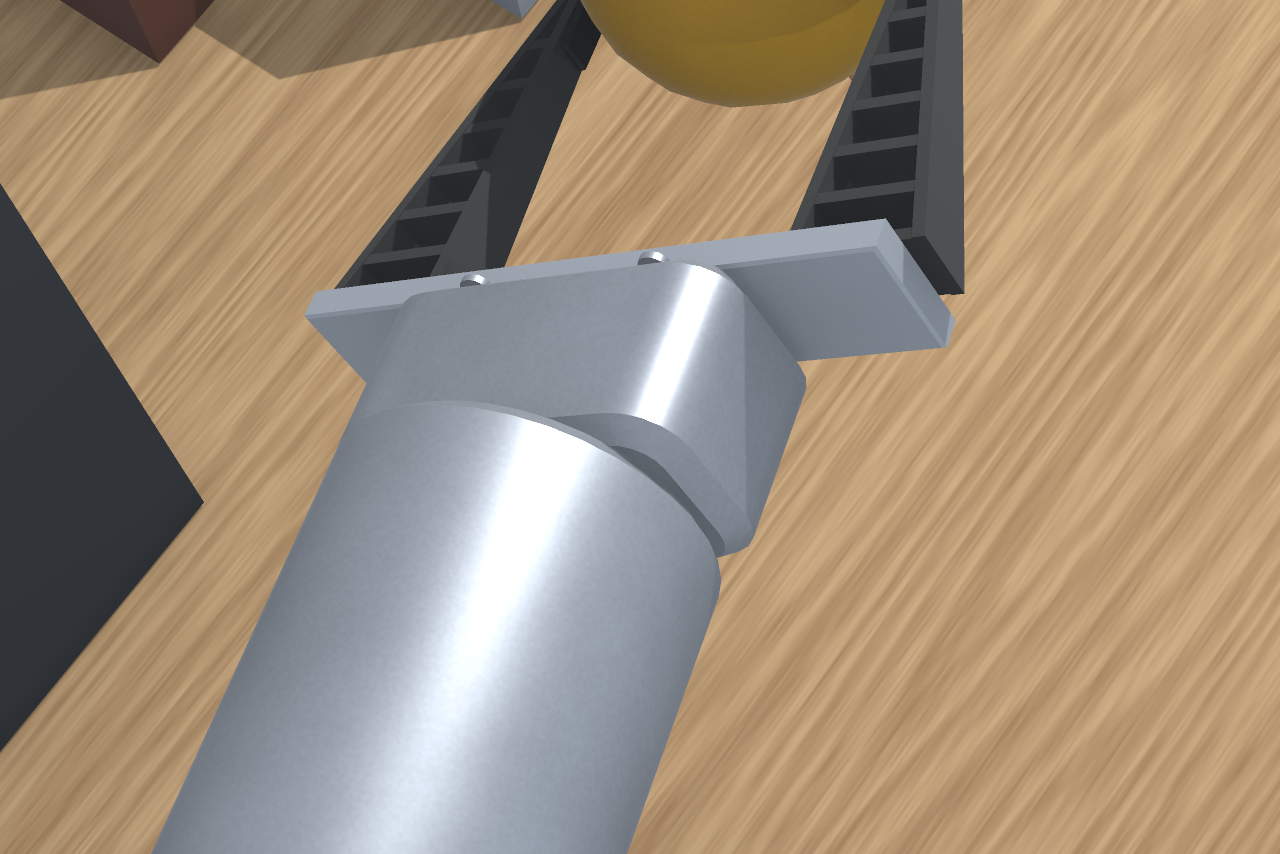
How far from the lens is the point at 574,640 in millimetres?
364

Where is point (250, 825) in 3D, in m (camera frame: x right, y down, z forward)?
(-0.049, 0.050, 0.346)

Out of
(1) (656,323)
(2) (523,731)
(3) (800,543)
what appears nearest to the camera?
(2) (523,731)

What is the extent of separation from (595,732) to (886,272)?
7.7 centimetres

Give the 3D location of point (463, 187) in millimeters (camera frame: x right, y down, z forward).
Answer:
(-30, -40, 463)

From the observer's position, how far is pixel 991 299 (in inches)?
60.86

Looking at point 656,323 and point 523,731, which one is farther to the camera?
point 656,323

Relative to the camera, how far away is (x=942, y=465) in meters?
1.51

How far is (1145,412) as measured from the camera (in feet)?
4.96

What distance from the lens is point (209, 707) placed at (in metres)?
1.49

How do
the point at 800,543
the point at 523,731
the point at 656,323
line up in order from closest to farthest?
the point at 523,731, the point at 656,323, the point at 800,543

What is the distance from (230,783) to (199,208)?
1.29 meters

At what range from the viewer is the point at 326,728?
13.85 inches

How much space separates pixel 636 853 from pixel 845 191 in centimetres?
107.1

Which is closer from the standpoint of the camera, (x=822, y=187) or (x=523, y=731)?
(x=523, y=731)

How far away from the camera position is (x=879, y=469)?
1512mm

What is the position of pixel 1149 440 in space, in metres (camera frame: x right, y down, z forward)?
(0.280, 0.007, 1.505)

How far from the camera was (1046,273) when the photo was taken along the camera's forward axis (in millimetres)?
1549

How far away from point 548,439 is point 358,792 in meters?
0.06

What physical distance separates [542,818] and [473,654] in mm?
23

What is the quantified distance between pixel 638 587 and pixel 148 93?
132.2cm

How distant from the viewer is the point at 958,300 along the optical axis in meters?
1.55
